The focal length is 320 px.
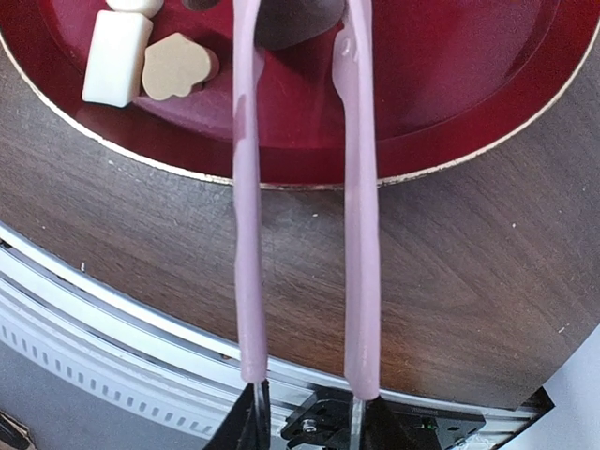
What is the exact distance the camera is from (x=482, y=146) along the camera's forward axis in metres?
0.108

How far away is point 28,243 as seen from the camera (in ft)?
0.468

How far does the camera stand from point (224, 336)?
175mm

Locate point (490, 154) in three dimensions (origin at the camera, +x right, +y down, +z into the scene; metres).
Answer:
(0.093, -0.034, 0.137)

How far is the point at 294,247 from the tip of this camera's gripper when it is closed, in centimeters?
7.4

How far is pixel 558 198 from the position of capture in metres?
0.150

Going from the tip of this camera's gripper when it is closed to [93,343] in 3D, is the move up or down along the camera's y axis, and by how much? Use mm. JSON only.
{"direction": "down", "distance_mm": 28}

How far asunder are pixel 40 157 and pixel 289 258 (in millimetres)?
143

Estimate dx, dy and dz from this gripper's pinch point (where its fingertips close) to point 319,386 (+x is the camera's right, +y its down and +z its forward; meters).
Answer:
(0.008, 0.059, 0.109)

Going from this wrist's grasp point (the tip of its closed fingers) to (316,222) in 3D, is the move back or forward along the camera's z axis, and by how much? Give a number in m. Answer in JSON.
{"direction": "forward", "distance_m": 0.056}

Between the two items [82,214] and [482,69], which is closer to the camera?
[482,69]

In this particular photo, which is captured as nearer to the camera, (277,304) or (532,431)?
(277,304)

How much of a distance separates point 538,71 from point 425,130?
0.218 feet

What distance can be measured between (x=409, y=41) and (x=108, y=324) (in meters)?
0.226

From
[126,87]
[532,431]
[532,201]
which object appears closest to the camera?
[126,87]

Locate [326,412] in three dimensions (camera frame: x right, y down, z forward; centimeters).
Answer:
(1.6, 13.9, 20.4)

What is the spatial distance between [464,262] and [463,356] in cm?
8.8

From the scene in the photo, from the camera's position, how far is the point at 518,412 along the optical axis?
26.2 cm

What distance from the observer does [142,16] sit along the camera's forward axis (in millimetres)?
89

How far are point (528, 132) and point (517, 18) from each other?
2.33 inches

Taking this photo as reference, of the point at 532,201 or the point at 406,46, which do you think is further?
the point at 532,201

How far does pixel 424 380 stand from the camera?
20.7 centimetres

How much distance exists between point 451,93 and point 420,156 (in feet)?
0.121

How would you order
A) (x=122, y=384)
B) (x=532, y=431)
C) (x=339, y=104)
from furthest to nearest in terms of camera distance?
1. (x=532, y=431)
2. (x=122, y=384)
3. (x=339, y=104)

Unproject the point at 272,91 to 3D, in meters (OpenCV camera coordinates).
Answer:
(-0.013, -0.052, 0.120)

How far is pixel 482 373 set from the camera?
0.700 ft

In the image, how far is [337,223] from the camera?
0.149 m
